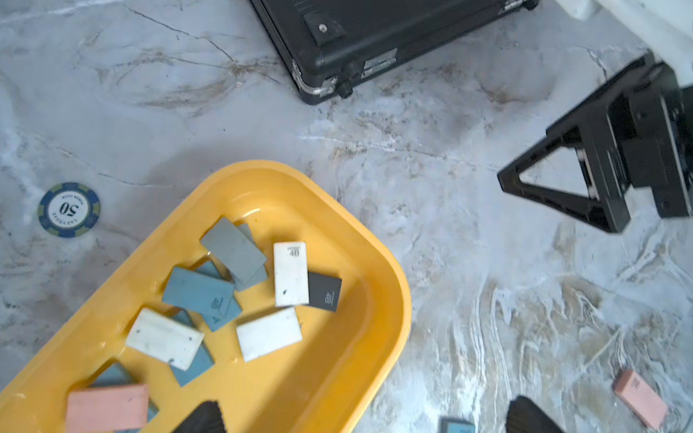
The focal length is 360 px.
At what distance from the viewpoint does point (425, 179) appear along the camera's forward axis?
329 mm

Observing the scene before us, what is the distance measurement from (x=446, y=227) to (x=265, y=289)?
0.538 feet

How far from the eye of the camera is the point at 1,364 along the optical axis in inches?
10.29

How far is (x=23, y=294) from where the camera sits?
0.888 ft

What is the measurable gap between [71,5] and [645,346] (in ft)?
1.924

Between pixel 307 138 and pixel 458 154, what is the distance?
0.466 ft

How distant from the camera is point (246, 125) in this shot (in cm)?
31.5

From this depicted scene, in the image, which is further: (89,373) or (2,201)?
(2,201)

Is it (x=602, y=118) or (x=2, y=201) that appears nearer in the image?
(x=602, y=118)

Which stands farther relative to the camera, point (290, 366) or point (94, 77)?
point (94, 77)

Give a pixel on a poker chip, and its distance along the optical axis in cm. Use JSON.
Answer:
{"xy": [69, 209], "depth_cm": 28.2}

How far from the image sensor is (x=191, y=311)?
0.278 m

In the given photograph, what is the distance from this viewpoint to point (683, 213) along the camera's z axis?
6.74 inches

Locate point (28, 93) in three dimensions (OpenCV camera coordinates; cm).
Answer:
(-24.8, -9.1, 29.7)

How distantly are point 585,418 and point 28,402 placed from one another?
407mm

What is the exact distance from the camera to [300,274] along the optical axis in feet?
0.908

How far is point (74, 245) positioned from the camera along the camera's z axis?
0.920 ft

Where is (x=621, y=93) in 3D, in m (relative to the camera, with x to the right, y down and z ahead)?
(0.139, -0.058, 0.173)
